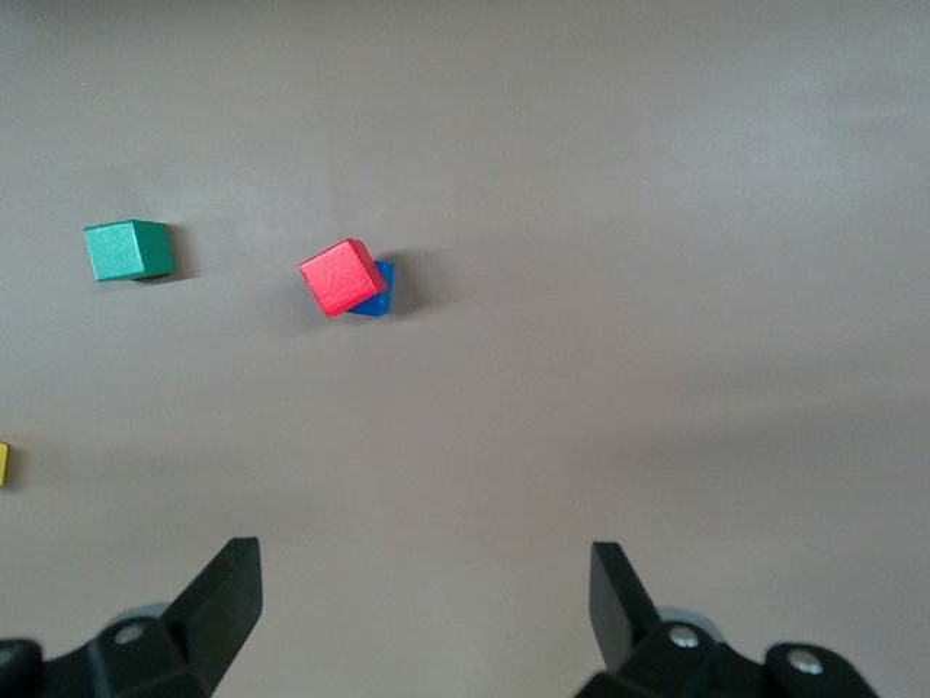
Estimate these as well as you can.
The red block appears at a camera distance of forty-five centimetres.
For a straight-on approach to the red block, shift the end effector nine centimetres left and nine centimetres up.
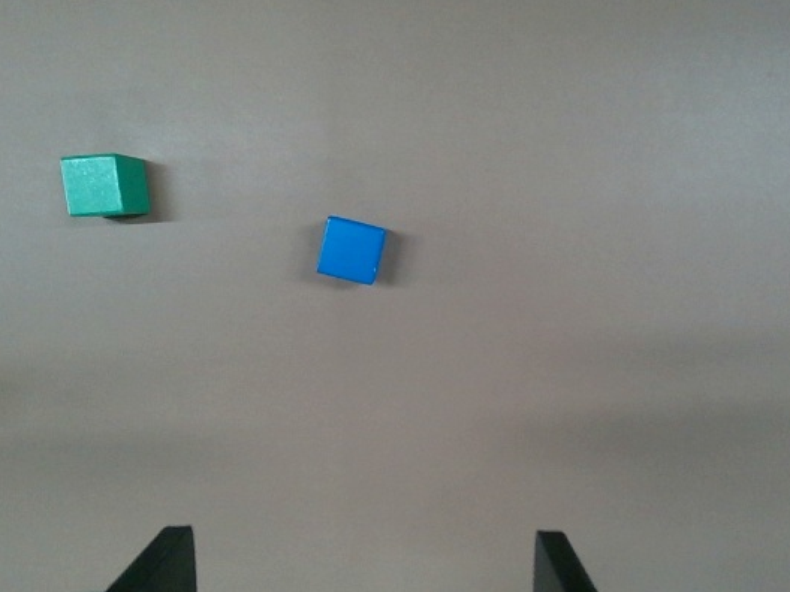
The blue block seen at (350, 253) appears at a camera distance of forty-seven centimetres.
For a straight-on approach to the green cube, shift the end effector twenty-four centimetres left and fifteen centimetres up.
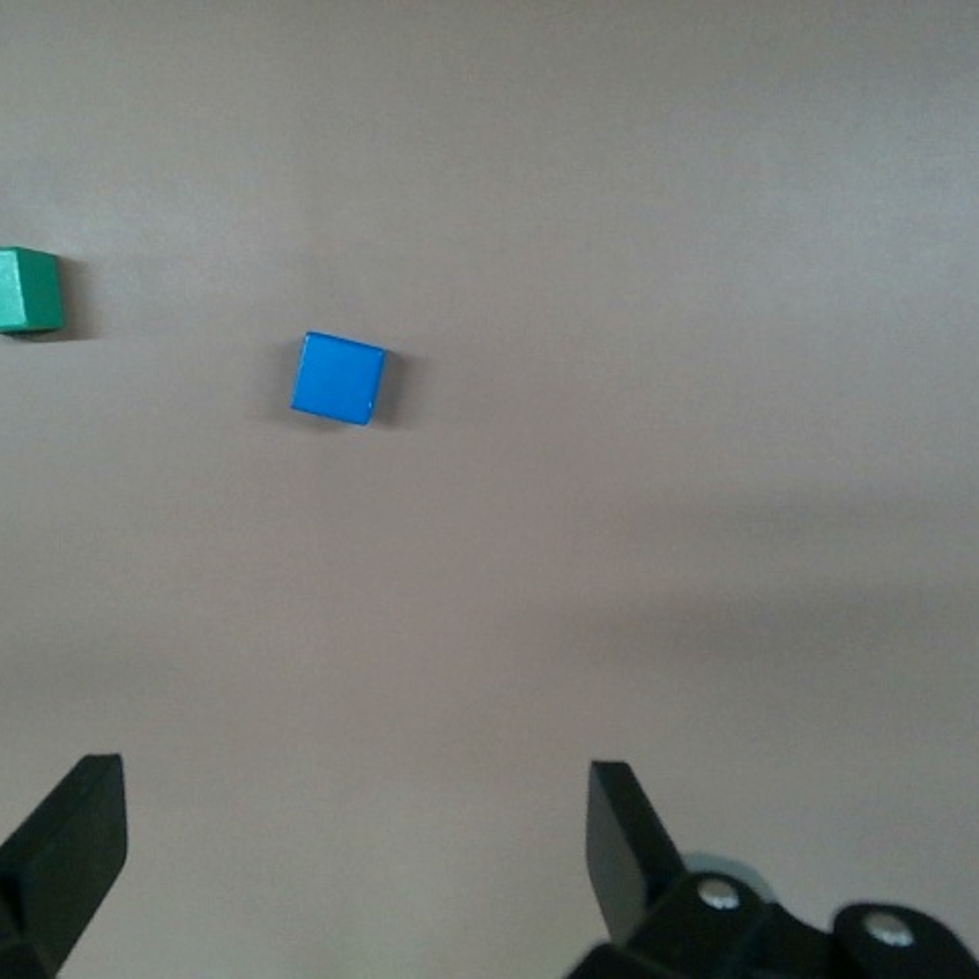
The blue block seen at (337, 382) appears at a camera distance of forty-seven centimetres.
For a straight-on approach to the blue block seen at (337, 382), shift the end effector three centimetres left and nine centimetres up.
